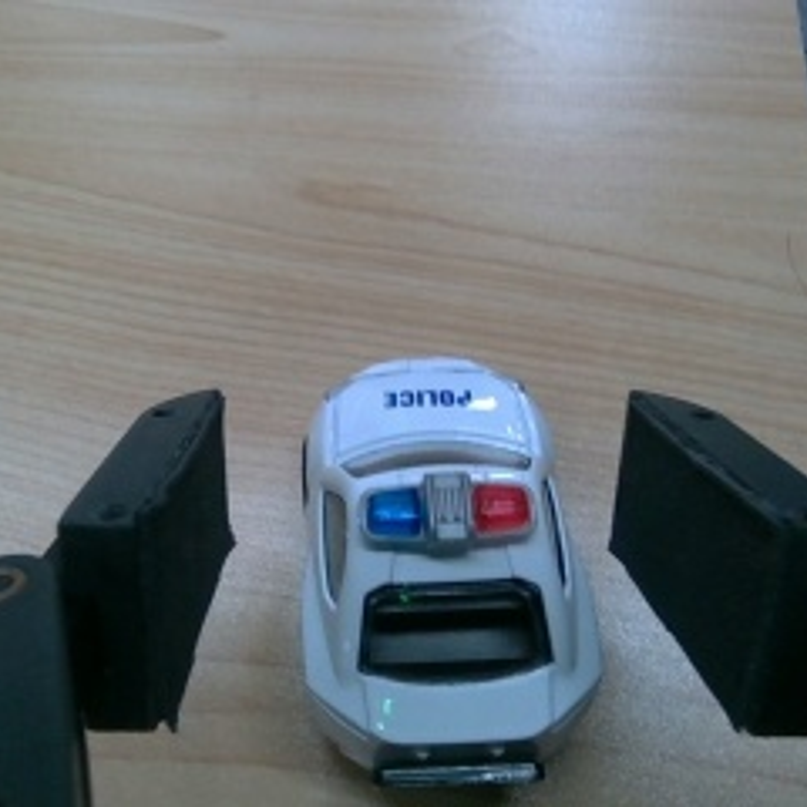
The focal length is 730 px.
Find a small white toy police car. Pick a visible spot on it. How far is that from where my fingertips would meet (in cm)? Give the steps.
Where the fingertips would meet: pixel (415, 459), depth: about 11.2 cm
Small white toy police car: pixel (445, 596), depth: about 9.3 cm
Ahead = object depth - fingertip depth = 9.3 - 11.2 = -1.9 cm
Right of the fingertips: about 0.2 cm
Down from the fingertips: about 1.6 cm
Distance = sqrt(ahead^2 + right^2 + down^2) = sqrt((-1.9)^2 + 0.2^2 + 1.6^2) = 2.5 cm
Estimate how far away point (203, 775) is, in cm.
11.2
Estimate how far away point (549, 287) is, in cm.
15.4
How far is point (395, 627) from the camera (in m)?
0.094
